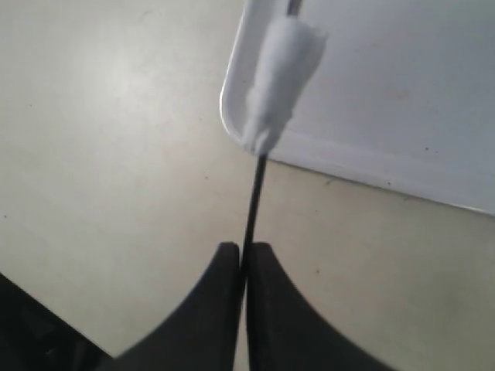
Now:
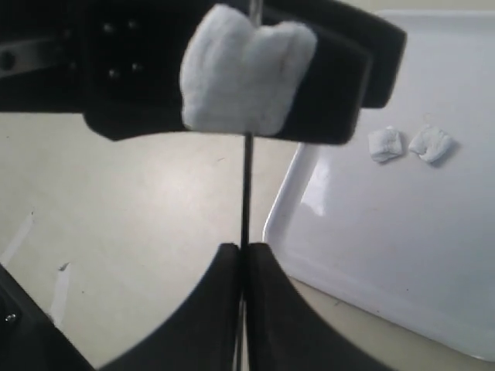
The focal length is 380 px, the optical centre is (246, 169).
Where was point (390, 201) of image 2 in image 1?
[397, 27]
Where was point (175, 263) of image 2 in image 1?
[111, 164]
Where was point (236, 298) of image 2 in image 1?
on the gripper
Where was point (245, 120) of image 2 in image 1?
moved
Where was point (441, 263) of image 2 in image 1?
[476, 103]
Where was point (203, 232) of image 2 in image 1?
[139, 118]
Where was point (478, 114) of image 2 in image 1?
out of view
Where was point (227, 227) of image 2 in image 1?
[169, 108]
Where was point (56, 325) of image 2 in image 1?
out of view
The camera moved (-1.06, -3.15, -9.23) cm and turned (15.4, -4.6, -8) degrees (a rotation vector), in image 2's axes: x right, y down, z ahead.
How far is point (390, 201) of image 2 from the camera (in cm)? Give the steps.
Same point in image 1: (397, 27)
Lens distortion: small
Corrected for the turn = (397, 27) rotated by (-15.4, 4.6, 8) degrees = (435, 155)
Disparity in y = 155 − 201 = -46 px
Pixels from centre = 155 − 169 = -14 px
Depth = (focal length × move down − pixels from centre × move ahead) ÷ disparity = (380 × (-3.15) − (-14) × (-9.23)) ÷ (-46) = (-1197 − 129.22) ÷ (-46) = -1326.22 ÷ (-46) = 28.8 cm
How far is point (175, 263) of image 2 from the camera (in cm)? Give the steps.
Same point in image 1: (111, 164)
Lens distortion: small
Corrected for the turn = (111, 164) rotated by (-15.4, 4.6, 8) degrees = (136, 250)
Disparity in x = 136 − 175 = -39 px
Pixels from centre = 136 − 246 = -110 px
Depth = (focal length × move right − pixels from centre × move ahead) ÷ disparity = (380 × (-1.06) − (-110) × (-9.23)) ÷ (-39) = (-402.8 − 1015.3) ÷ (-39) = -1418.1 ÷ (-39) = 36.4 cm
